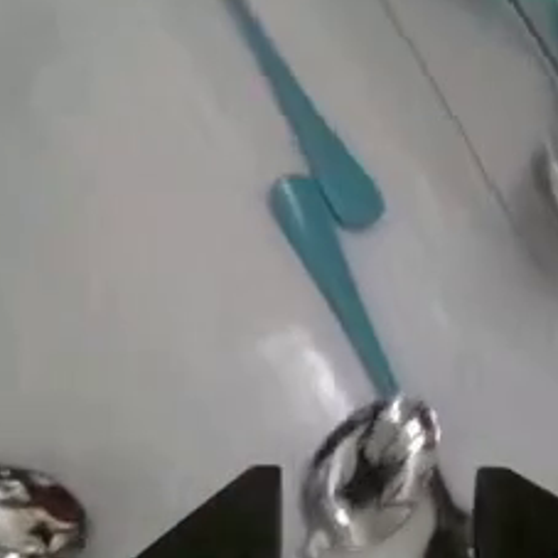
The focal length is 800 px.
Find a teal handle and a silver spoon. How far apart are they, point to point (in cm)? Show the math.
Teal handle: at (298, 200), depth ≈ 31.1 cm
Silver spoon: at (3, 519), depth ≈ 26.6 cm
Difference in the image plane ≈ 15.2 cm
Depth difference = 31.1 − 26.6 = 4.5 cm
Distance = √(difference in the image plane² + depth difference²) = √(15.2² + 4.5²) = 15.9 cm
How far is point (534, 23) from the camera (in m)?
0.34
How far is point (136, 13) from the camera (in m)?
0.33
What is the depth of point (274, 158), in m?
0.32
